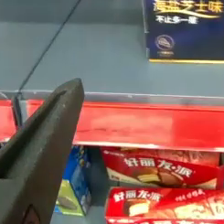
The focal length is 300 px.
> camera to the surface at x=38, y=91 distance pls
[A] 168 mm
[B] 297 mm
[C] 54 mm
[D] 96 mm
[B] 297 mm
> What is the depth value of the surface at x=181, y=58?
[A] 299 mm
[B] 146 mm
[A] 299 mm
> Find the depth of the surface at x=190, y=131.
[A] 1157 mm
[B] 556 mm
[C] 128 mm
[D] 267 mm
[D] 267 mm
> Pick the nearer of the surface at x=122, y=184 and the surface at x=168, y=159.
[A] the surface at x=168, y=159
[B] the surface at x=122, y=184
[A] the surface at x=168, y=159
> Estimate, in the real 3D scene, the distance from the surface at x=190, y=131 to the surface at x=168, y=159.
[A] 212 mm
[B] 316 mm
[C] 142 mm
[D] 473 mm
[B] 316 mm
